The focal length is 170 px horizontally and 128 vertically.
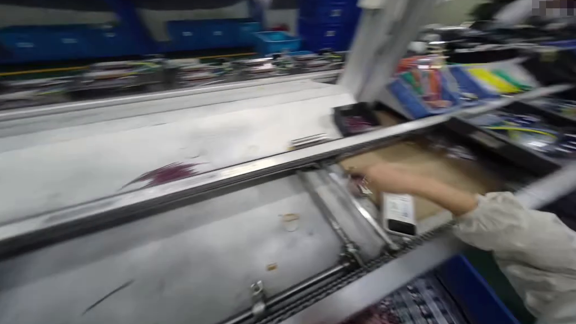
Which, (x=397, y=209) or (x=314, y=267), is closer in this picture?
(x=314, y=267)

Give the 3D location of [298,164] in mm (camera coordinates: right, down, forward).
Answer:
(28, 7, 459)

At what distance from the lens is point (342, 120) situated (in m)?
0.522

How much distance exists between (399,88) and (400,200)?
0.510 metres

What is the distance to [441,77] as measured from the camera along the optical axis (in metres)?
0.618

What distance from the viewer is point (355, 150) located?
0.531 m

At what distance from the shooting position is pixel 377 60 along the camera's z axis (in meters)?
0.536

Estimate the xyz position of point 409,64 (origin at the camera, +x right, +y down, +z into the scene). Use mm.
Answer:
(456, -483, 600)

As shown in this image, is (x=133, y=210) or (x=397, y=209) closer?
(x=133, y=210)

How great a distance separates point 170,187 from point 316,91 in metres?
0.584

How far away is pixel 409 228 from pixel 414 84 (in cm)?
62.5

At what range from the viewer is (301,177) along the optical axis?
51.4 cm

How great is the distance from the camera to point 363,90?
0.608m

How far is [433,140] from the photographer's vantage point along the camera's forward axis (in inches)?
24.89

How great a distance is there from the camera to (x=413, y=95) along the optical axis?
0.566 m

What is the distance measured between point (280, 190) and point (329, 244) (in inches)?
7.80

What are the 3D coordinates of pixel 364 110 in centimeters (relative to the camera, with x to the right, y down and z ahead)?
(25.9, -23.3, 56.7)

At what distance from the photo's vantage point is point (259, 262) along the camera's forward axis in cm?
40.6

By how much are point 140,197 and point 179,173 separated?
102mm

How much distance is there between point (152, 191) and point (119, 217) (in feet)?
0.302
